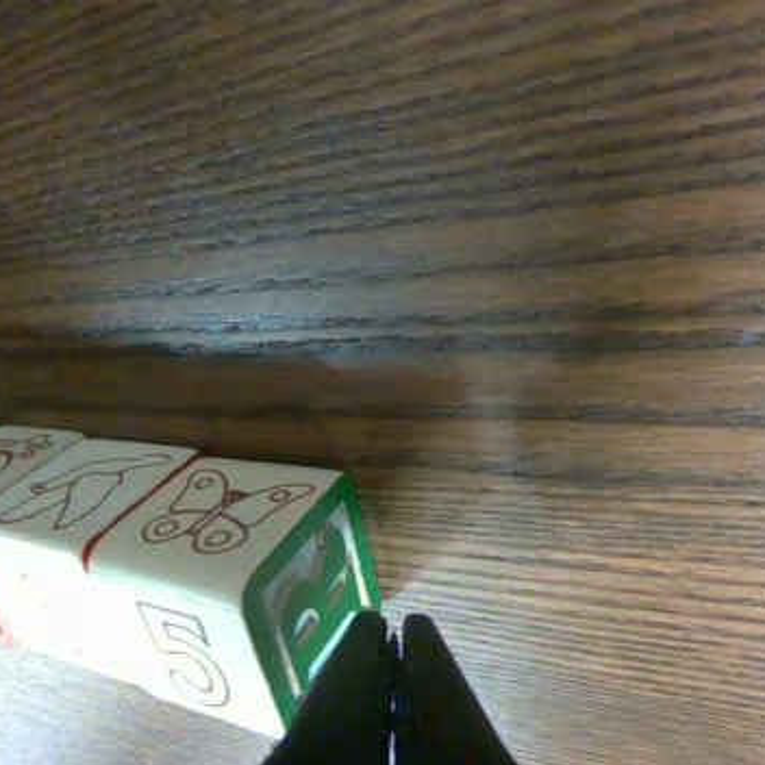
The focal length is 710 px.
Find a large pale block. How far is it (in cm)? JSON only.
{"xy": [233, 568], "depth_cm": 9.6}
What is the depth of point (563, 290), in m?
0.083
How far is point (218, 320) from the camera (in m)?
0.111
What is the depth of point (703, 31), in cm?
6.6
